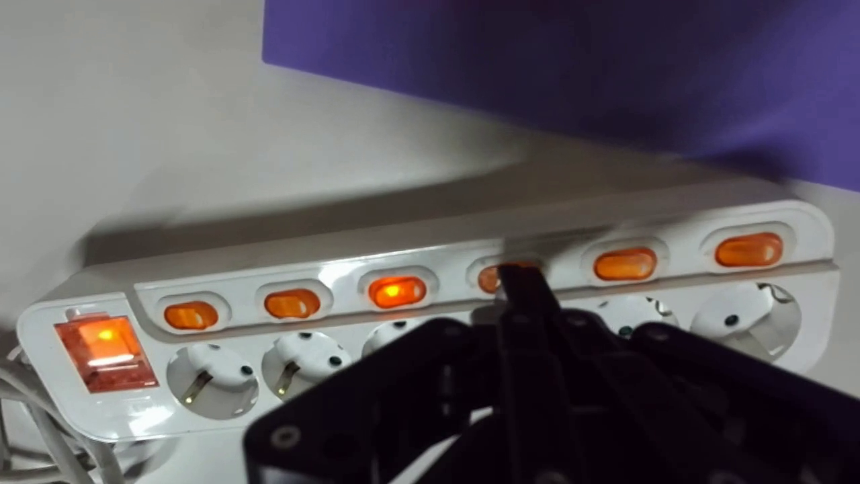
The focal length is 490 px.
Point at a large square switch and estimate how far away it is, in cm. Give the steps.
Position in the image: (108, 352)
Edges: (88, 314), (122, 390)
Span in pixels = sqrt((122 - 88)**2 + (390 - 314)**2) = 83 px
Actual span ~ 3.5 cm
Depth = focal length * actual span / span in pixels = 490 * 3.5 / 83 = 20.7 cm
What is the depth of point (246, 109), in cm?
19.9
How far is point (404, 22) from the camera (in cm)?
18.3
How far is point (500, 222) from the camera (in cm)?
18.9
